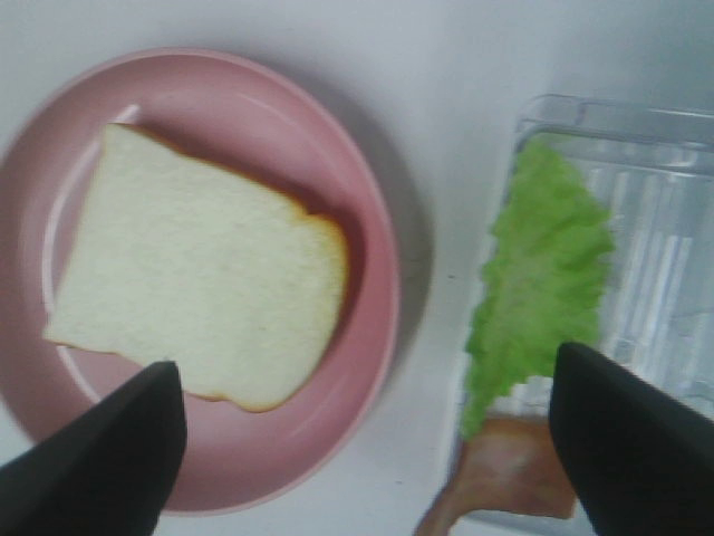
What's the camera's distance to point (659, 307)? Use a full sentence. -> Relative to the camera, point (659, 307) sits at a depth of 243 mm.
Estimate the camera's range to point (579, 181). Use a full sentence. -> The distance between the lens and point (579, 181) is 238 mm.
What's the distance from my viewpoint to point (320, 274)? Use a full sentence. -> The camera is separated from point (320, 274) by 240 mm.
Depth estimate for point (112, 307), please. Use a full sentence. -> Point (112, 307) is at a depth of 256 mm.
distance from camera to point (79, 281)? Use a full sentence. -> Relative to the camera, point (79, 281) sits at a depth of 257 mm.
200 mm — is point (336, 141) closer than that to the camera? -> nope
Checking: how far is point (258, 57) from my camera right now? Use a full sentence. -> Point (258, 57) appears at a camera distance of 264 mm.
